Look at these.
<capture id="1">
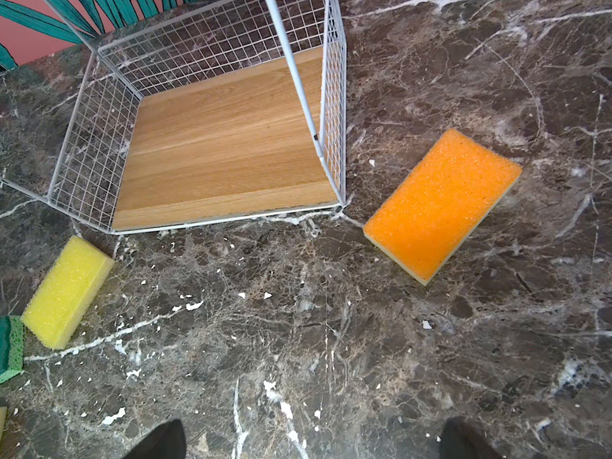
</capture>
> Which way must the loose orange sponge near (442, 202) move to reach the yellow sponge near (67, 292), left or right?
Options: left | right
left
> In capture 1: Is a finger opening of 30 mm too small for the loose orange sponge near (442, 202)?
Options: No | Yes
Yes
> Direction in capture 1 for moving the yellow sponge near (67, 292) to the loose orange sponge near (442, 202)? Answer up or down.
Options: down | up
up
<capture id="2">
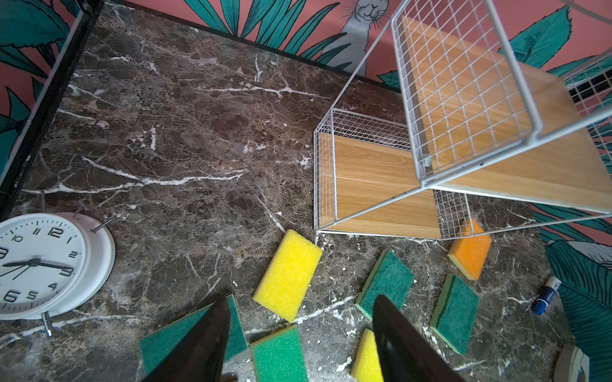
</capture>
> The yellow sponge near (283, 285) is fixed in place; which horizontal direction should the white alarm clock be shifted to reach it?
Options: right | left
right
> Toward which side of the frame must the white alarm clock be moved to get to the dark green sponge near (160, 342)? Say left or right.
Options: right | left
right
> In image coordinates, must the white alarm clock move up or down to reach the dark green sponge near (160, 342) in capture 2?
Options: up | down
down
